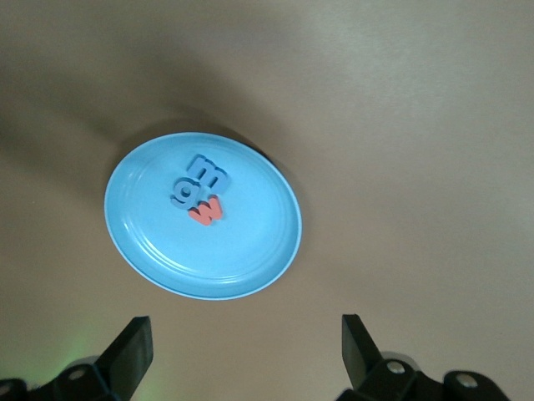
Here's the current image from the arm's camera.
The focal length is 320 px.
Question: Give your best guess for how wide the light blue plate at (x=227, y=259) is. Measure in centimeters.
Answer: 19.3

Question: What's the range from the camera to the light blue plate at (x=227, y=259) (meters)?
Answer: 0.363

